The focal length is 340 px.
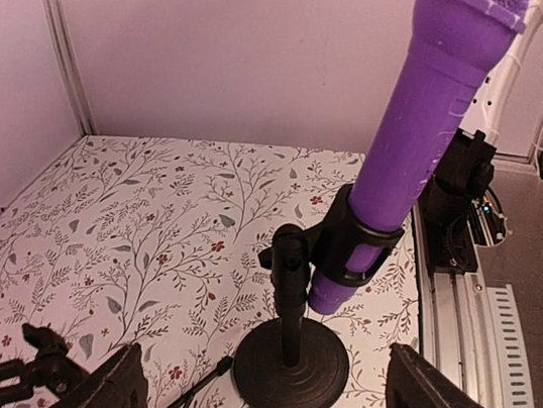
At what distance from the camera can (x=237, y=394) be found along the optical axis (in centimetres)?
29.4

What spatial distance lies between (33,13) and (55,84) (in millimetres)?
173

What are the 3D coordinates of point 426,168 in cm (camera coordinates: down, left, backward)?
(-1.6, -6.9, -14.3)

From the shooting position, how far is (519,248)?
0.40 meters

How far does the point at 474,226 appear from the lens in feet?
1.43

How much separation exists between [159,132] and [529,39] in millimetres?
716

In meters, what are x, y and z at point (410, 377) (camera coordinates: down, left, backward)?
(0.046, -0.037, -0.078)

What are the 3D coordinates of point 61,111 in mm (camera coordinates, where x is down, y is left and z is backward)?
(-212, 490, -678)

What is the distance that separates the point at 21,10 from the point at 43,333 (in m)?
0.70

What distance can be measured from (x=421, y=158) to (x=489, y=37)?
59 mm

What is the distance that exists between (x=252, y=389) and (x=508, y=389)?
0.861ft

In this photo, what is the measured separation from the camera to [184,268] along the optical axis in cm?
41.9

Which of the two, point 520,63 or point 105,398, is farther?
point 520,63

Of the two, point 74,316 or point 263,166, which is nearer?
point 74,316

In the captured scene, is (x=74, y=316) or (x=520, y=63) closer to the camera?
(x=520, y=63)

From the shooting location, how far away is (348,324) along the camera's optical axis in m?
0.35

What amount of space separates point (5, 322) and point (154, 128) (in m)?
0.52

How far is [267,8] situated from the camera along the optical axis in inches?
20.66

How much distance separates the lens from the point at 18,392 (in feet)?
0.35

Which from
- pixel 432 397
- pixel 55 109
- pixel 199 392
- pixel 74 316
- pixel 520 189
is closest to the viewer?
pixel 432 397

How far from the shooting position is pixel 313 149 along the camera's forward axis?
2.031 ft

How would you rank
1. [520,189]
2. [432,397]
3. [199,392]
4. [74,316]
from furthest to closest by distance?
1. [520,189]
2. [74,316]
3. [199,392]
4. [432,397]

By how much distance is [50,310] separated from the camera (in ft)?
1.19
